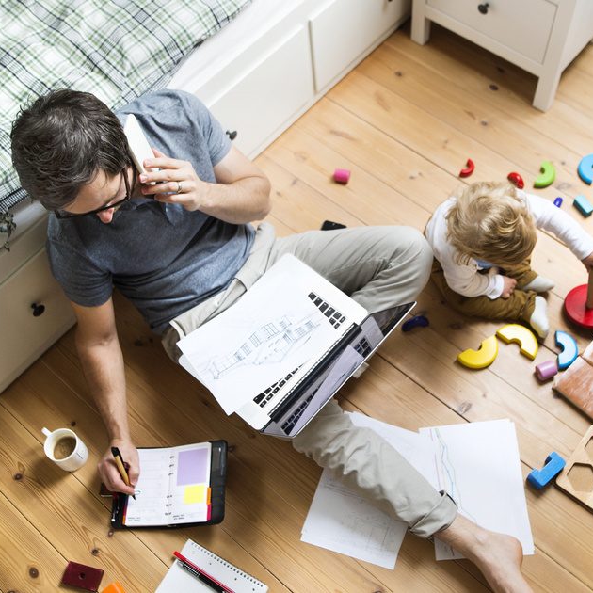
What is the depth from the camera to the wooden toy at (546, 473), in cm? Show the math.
Opposite edges: (561, 456), (531, 486)
True size parallel to the image plane ≈ 9.4 cm
Size in pixels = √((561 − 531)² + (486 − 456)²) = 42 px
Focal length ≈ 700 px
Depth = focal length × true size / size in pixels = 700 × 9.4 / 42 = 156.7 cm
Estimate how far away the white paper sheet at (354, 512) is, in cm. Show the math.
Opposite edges: (397, 426), (349, 557)
True size parallel to the image plane ≈ 30.5 cm
Size in pixels = √((397 − 349)² + (557 − 426)²) = 140 px
Depth = focal length × true size / size in pixels = 700 × 30.5 / 140 = 152.5 cm
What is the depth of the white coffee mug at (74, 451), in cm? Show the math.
Opposite edges: (43, 450), (88, 450)
True size parallel to the image plane ≈ 10.1 cm
Size in pixels = 88 − 43 = 45 px
Depth = focal length × true size / size in pixels = 700 × 10.1 / 45 = 157.1 cm
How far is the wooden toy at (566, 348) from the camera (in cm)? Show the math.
Opposite edges: (561, 330), (565, 370)
True size parallel to the image plane ≈ 9.5 cm
Size in pixels = √((565 − 561)² + (370 − 330)²) = 40 px
Depth = focal length × true size / size in pixels = 700 × 9.5 / 40 = 166.2 cm
